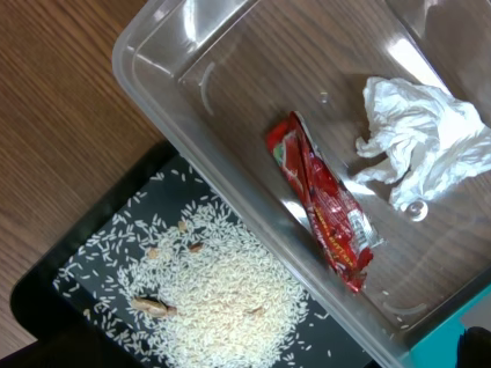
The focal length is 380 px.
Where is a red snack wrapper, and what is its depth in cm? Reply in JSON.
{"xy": [344, 233], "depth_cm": 28.3}
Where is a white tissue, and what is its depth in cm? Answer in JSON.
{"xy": [437, 142], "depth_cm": 24.6}
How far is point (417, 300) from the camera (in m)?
0.331
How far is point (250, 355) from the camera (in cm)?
32.8
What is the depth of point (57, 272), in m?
0.303
